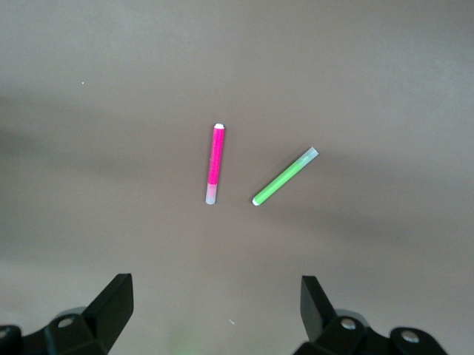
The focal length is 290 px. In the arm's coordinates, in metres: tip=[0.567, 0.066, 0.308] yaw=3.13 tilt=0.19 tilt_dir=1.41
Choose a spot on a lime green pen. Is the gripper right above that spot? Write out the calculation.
Lime green pen: at (293, 169)
Where the gripper would land: (235, 157)
Offset right in the picture: about 0.092 m
Offset up in the picture: about -0.018 m
Picture right, in the arm's axes = (cos(yaw), sin(yaw)) = (cos(3.13), sin(3.13)) = (-1.000, 0.012)
Picture up, in the arm's axes = (-sin(yaw), cos(yaw)) = (-0.012, -1.000)
Move = offset right * picture right + offset up * picture up = 0.092 * (-1.000, 0.012) + (-0.018) * (-0.012, -1.000) = (-0.092, 0.019) m
Goal = tip + move = (0.567, 0.066) + (-0.092, 0.019) = (0.475, 0.085) m
Length of the move = sqrt((-0.092)^2 + 0.019^2) = 0.094 m
Lined up (within 0.02 m)? 0.094 >= 0.02, so no
